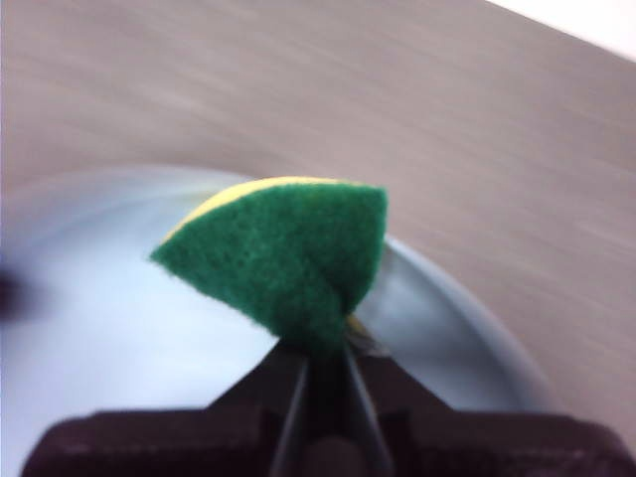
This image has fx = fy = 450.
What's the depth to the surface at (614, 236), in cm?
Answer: Roughly 38.2 centimetres.
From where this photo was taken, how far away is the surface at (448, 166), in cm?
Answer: That's 40.2 centimetres.
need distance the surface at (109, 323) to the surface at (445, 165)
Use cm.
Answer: It's about 29.6 centimetres.
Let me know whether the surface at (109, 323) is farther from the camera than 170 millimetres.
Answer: yes
